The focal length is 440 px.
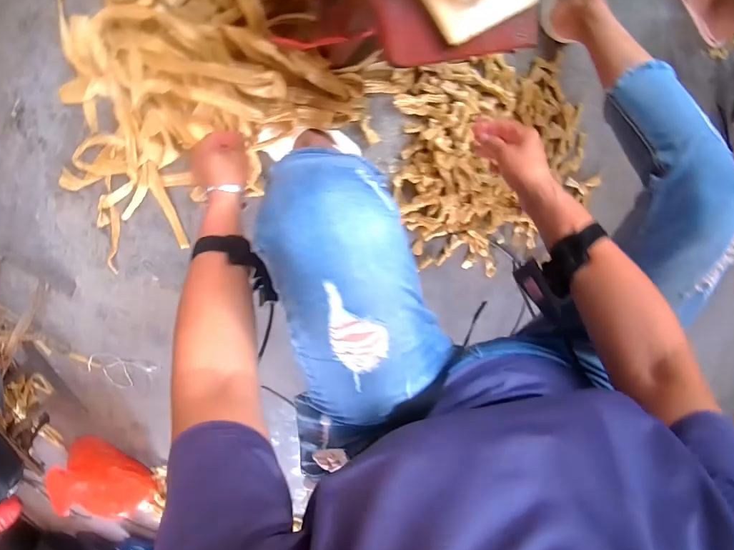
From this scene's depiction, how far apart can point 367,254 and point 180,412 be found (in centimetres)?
20.3

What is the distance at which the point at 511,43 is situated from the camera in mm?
271

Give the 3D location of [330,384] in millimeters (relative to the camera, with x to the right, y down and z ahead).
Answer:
(-29, 96, 376)

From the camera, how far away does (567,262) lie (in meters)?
0.40

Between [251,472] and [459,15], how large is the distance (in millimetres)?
328

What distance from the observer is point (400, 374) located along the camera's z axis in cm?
38.1

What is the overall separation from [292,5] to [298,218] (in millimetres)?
455

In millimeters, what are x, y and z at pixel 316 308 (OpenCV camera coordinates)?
(-34, 23, 302)

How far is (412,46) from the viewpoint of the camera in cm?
27.1

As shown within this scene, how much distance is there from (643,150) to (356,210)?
368mm

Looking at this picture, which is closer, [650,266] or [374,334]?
[374,334]

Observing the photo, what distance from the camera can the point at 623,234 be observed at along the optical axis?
0.43 metres

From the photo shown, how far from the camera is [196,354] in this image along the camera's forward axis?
354mm

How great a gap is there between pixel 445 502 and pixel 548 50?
0.72 metres

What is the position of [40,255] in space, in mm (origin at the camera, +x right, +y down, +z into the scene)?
(-801, -29, 869)

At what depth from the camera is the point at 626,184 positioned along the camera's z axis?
72.5 cm

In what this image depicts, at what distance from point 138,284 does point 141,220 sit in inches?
6.47

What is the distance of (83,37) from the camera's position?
59.7 cm

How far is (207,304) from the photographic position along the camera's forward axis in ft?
1.24
